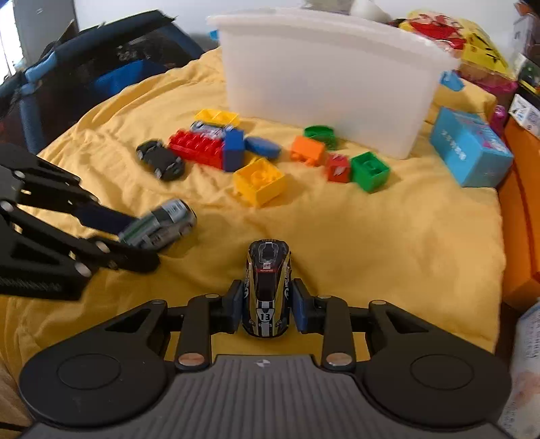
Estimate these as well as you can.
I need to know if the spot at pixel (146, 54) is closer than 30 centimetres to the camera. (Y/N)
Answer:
N.
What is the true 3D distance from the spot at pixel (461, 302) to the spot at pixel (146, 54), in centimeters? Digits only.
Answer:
126.6
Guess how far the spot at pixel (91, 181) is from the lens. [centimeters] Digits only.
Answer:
22.5
